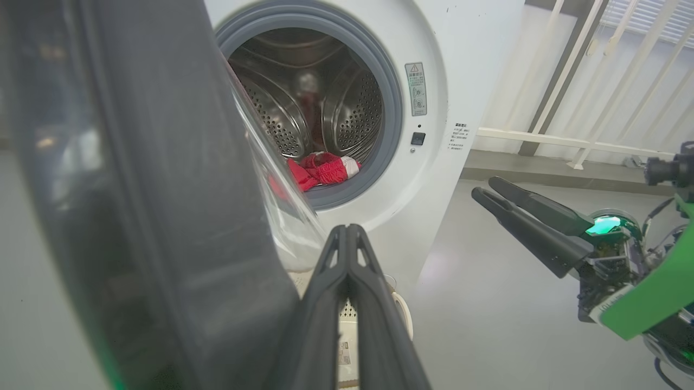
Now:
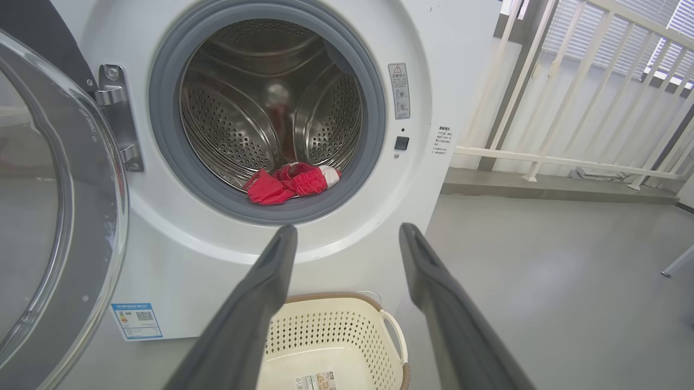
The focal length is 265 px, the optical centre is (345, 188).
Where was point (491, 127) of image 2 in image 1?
[536, 109]
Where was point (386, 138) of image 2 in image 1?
[402, 134]
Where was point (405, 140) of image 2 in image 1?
[422, 135]
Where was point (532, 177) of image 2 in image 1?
[578, 165]
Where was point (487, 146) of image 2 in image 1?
[529, 130]
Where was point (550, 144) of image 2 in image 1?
[603, 129]
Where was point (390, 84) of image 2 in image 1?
[407, 83]
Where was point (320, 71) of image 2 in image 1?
[348, 60]
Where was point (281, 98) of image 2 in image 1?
[311, 87]
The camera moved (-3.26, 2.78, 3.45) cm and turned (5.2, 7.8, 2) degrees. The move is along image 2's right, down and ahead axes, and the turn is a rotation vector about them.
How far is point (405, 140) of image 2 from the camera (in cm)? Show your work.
Match in image 1: (422, 135)
Lens distortion: small
Corrected for the turn = (422, 135) rotated by (-5.2, -7.8, -2) degrees = (382, 159)
Shift in x = 382 − 405 = -23 px
Pixels from centre = 382 − 345 = 37 px
Depth = (focal length × move right − pixels from centre × move ahead) ÷ shift = (265 × (-3.26) − 37 × 3.45) ÷ (-23) = (-863.9 − 127.65) ÷ (-23) = -991.55 ÷ (-23) = 43.1 cm
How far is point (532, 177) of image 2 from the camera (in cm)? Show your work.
Match in image 1: (578, 165)
Lens distortion: too large to triangulate
Estimated depth ≈ 157.4 cm
